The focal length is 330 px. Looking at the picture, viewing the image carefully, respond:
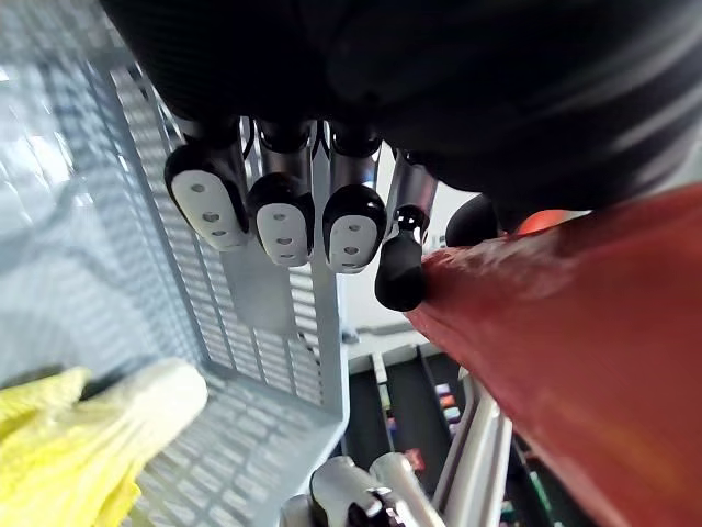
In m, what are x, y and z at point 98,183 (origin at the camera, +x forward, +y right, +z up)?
(0.235, -0.185, 0.064)

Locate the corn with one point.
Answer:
(89, 440)

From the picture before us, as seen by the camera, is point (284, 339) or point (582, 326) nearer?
point (582, 326)

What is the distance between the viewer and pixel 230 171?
0.327 ft

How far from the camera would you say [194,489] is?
0.834 ft

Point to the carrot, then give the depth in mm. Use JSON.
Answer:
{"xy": [570, 363], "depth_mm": 61}

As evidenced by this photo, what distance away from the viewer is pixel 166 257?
288mm

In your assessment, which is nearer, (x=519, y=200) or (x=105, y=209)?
(x=519, y=200)

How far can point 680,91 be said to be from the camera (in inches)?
1.81

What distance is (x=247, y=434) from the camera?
0.291 metres

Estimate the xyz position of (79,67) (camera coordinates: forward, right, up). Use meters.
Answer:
(0.221, -0.189, 0.139)

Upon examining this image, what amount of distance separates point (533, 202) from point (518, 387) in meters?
0.039

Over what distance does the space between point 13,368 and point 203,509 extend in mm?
157

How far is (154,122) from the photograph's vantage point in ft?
0.728

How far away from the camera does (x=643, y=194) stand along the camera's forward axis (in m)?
0.058

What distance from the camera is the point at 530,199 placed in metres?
0.067

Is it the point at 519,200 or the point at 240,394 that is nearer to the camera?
the point at 519,200

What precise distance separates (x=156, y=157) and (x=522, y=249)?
0.260 meters

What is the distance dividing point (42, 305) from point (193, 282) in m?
0.101
